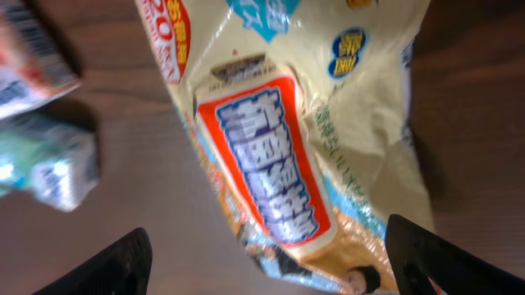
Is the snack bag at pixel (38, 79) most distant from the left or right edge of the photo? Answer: right
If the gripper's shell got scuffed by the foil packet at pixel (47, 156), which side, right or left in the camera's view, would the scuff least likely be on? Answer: right
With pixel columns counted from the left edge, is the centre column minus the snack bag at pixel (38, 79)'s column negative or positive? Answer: positive
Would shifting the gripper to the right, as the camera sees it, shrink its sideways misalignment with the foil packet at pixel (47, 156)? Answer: no
